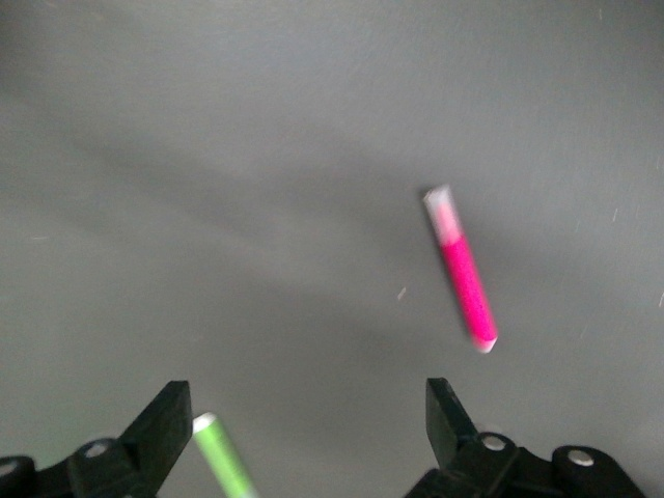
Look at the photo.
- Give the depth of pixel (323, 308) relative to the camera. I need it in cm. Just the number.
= 31.2
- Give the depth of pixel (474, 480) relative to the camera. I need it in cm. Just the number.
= 8.7
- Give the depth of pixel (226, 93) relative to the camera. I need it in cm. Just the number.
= 25.1
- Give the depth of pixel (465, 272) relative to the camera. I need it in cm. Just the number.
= 28.8
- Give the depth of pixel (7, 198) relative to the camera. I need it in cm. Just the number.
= 28.5
